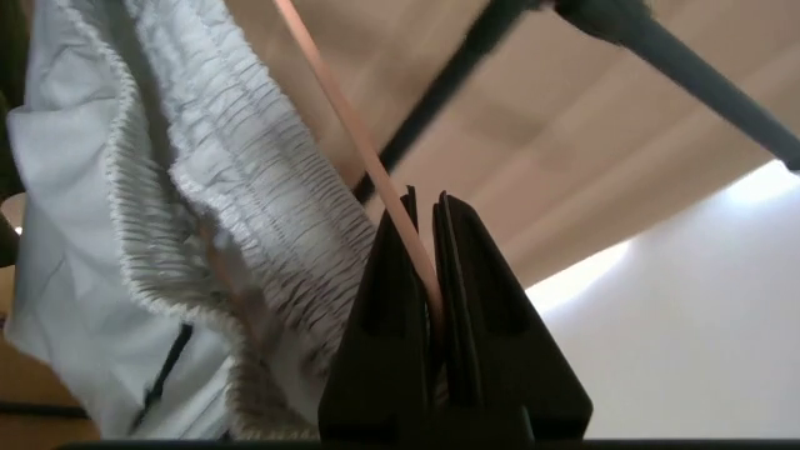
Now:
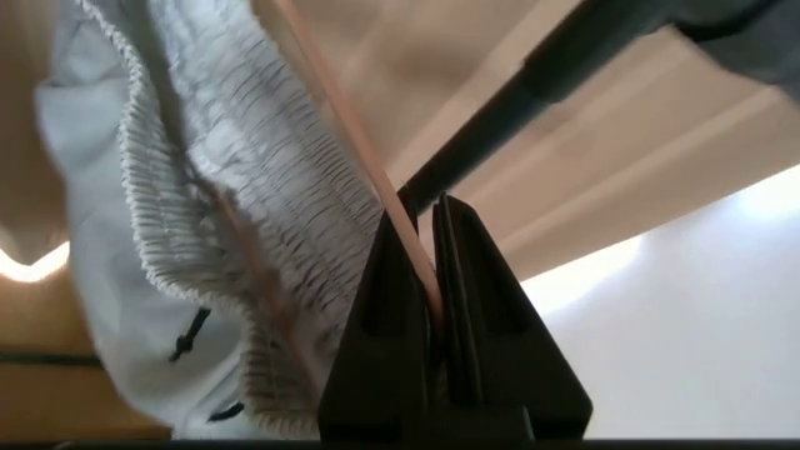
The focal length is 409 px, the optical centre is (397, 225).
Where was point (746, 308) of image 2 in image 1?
[732, 304]
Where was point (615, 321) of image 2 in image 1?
[612, 324]
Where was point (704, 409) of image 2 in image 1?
[700, 407]
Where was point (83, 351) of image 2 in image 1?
hidden
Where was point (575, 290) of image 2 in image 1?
[574, 296]
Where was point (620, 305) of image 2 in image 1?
[616, 308]
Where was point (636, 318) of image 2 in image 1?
[632, 319]
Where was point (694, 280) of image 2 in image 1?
[682, 280]
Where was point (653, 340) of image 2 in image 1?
[648, 340]
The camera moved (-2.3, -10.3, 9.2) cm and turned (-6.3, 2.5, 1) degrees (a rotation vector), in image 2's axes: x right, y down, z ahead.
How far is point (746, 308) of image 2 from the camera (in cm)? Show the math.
Same point in image 1: (732, 304)
Lens distortion: small
With the camera's turn undone = (732, 304) rotated by (6.3, -2.5, -1) degrees = (700, 251)
Parallax in y = 251 − 308 = -57 px
Pixels from centre = 251 − 225 = 26 px
Depth = (focal length × move down − pixels from centre × move ahead) / parallax = (409 × (-10.3) − 26 × 9.2) / (-57) = (-4212.7 − 239.2) / (-57) = -4451.9 / (-57) = 78.1 cm
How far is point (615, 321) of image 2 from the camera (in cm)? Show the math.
Same point in image 1: (612, 324)
Lens distortion: small
With the camera's turn undone = (612, 324) rotated by (6.3, -2.5, -1) degrees = (587, 272)
Parallax in y = 272 − 321 = -49 px
Pixels from centre = 272 − 225 = 47 px
Depth = (focal length × move down − pixels from centre × move ahead) / parallax = (409 × (-10.3) − 47 × 9.2) / (-49) = (-4212.7 − 432.4) / (-49) = -4645.1 / (-49) = 94.8 cm
